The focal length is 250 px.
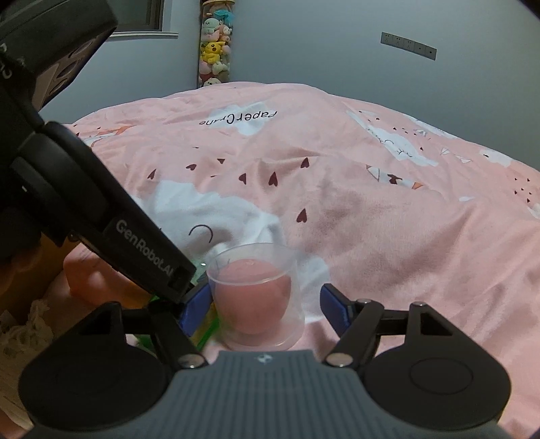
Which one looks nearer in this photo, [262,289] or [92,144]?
[262,289]

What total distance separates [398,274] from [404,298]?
0.02 metres

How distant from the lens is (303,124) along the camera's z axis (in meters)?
0.41

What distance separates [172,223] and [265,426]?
19.7 cm

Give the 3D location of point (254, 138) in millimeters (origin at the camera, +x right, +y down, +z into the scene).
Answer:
(-18, -152, 417)

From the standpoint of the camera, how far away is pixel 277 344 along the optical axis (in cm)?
12.8

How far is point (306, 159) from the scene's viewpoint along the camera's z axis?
0.882ft

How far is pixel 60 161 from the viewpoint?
0.05m

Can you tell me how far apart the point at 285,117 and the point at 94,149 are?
1.117 feet

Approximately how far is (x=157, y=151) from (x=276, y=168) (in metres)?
0.15

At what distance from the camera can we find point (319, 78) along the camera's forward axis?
1674 millimetres

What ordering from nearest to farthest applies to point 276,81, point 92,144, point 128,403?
point 128,403, point 92,144, point 276,81

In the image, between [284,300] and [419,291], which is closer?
[284,300]

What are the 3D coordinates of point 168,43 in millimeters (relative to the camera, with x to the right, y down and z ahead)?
(-732, -1386, 1428)

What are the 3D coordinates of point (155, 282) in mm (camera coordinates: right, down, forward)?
(-42, 21, 88)

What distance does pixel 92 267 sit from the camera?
0.529ft

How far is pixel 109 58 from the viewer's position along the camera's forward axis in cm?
107.6

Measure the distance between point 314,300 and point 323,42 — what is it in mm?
1998

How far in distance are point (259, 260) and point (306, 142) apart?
0.970ft

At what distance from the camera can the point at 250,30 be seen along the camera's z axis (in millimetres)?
1623

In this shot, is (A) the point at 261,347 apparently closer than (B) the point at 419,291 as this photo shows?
Yes

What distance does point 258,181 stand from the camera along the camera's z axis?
26.7 cm

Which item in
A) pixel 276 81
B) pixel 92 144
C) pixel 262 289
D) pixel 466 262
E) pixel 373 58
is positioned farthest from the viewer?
pixel 276 81
